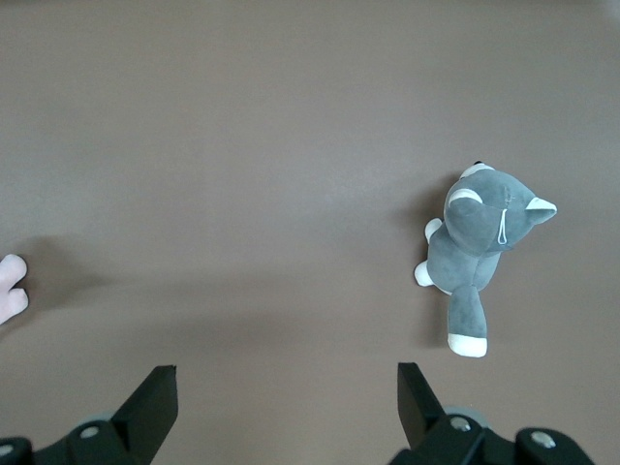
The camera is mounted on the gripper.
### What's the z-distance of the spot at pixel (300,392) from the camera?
0.625 m

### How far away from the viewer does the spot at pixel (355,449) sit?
0.631 m

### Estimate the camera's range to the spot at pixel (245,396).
0.621 m

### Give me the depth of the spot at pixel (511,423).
0.640 m

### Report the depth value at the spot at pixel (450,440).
0.097 m

